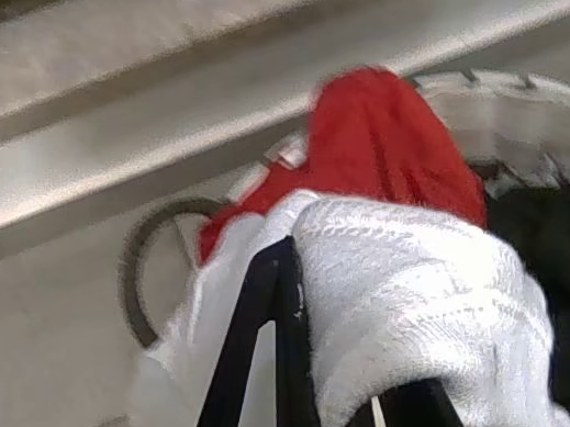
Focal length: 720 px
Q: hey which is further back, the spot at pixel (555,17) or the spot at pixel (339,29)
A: The spot at pixel (555,17)
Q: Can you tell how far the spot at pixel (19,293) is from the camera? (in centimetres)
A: 85.0 centimeters
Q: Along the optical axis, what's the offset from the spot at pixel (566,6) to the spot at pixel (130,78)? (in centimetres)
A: -20.9 centimeters
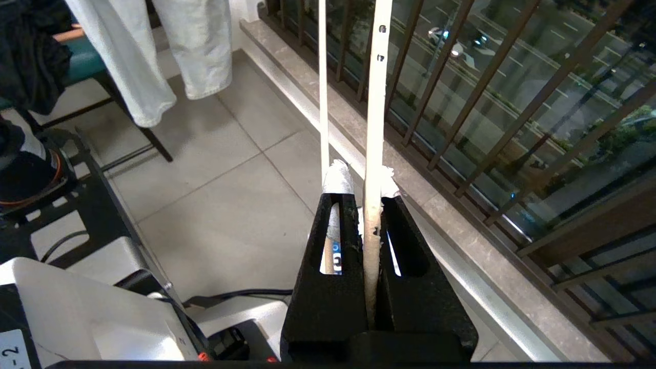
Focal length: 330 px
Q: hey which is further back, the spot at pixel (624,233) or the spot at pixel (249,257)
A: The spot at pixel (249,257)
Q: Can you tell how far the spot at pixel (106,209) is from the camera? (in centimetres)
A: 41.3 centimeters
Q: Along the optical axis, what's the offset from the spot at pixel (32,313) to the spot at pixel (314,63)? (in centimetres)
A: 119.4 centimeters
